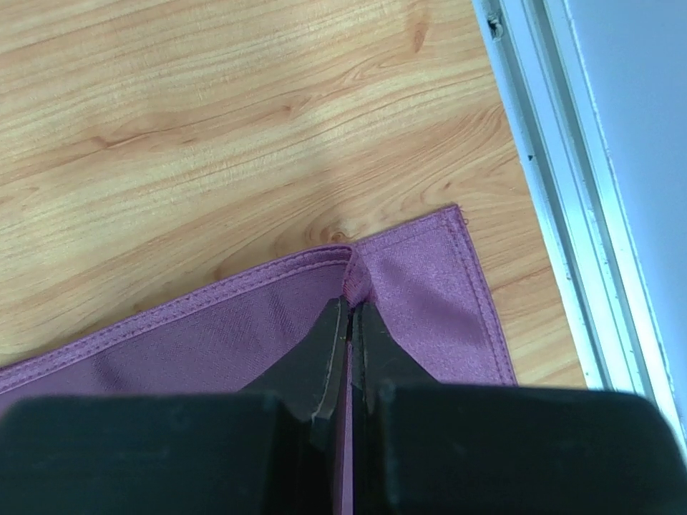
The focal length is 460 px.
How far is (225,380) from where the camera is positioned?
0.602 feet

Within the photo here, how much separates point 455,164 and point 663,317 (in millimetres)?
147

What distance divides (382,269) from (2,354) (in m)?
0.15

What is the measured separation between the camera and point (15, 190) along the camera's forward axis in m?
0.17

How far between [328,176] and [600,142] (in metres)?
0.14

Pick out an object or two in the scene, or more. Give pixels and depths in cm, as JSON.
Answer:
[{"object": "hem", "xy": [357, 277], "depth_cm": 18.1}, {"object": "metal rail", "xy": [563, 193], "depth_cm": 22.2}]

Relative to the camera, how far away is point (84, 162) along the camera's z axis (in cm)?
17.1

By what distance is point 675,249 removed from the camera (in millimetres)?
219

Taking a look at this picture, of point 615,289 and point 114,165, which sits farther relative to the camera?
point 615,289

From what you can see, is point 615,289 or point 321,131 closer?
point 321,131

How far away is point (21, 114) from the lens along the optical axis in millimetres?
168

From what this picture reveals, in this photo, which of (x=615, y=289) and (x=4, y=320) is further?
(x=615, y=289)

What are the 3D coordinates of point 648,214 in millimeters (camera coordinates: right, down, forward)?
(150, -21, 223)

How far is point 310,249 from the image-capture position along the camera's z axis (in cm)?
18.2

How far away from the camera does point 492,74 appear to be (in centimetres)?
18.4

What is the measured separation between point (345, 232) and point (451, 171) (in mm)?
50

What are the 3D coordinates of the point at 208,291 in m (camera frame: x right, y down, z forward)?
(-0.052, 0.013, 0.180)

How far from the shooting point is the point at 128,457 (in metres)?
0.03
